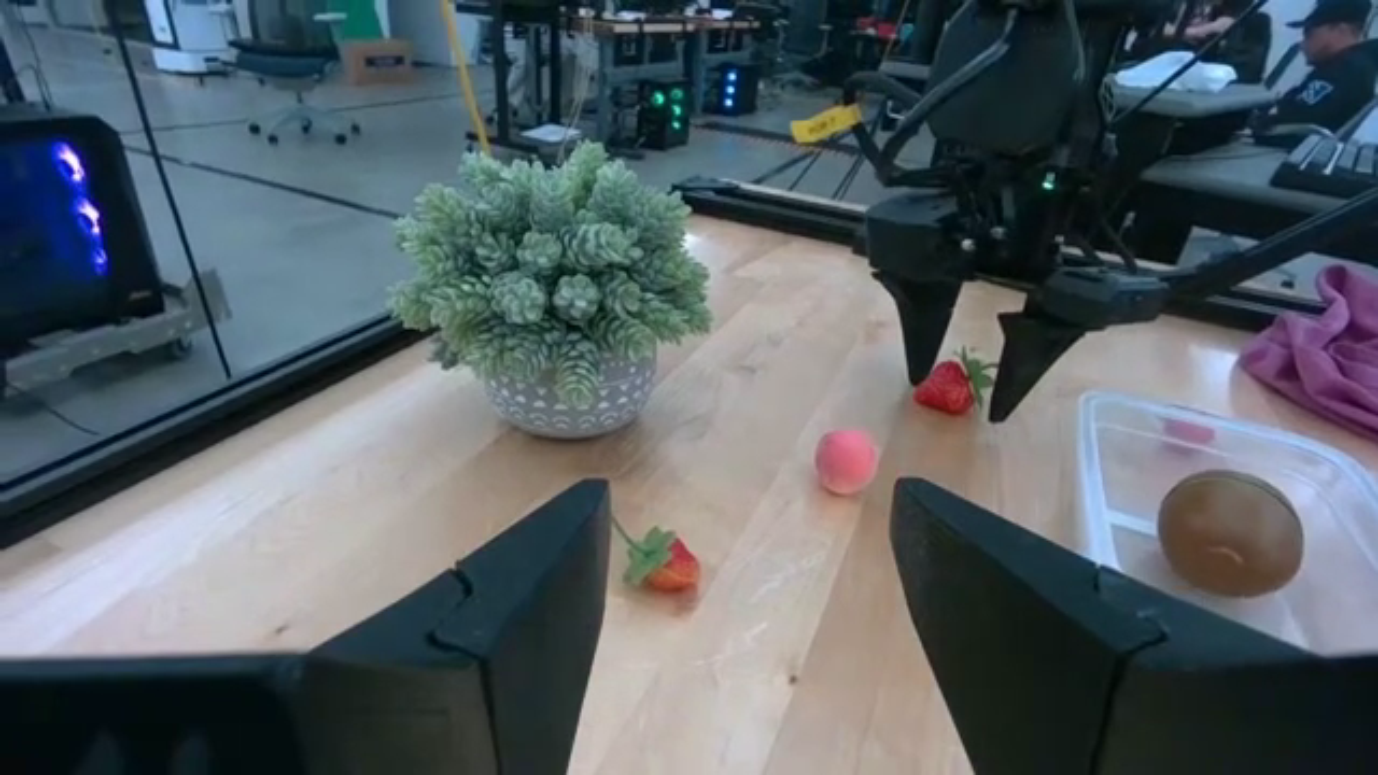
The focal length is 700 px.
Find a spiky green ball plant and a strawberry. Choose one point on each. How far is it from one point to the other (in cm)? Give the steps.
Spiky green ball plant: at (556, 283), depth ≈ 30.7 cm
Strawberry: at (950, 390), depth ≈ 42.7 cm
Offset in the image plane ≈ 22.2 cm
Depth offset = 42.7 - 30.7 = 12.0 cm
Straight-line distance = √(offset in the image plane² + depth offset²) = √(22.2² + 12.0²) = 25.2 cm
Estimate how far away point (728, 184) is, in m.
0.801
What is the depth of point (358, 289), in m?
2.344
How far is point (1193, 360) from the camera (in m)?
0.529
